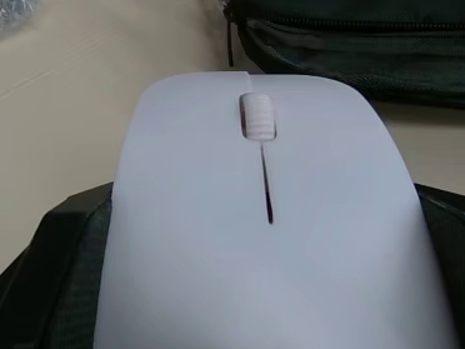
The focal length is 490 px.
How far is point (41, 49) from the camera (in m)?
0.300
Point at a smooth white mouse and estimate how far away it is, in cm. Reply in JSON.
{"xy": [290, 325], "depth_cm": 7.0}
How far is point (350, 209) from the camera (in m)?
0.084
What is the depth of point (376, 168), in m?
0.091
